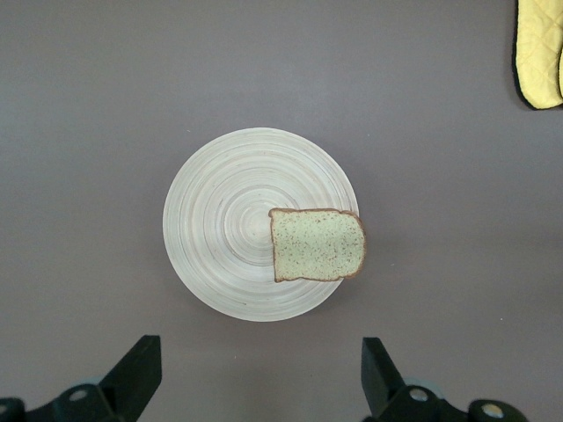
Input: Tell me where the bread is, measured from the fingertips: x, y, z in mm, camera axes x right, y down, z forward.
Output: (64, -18, 350)
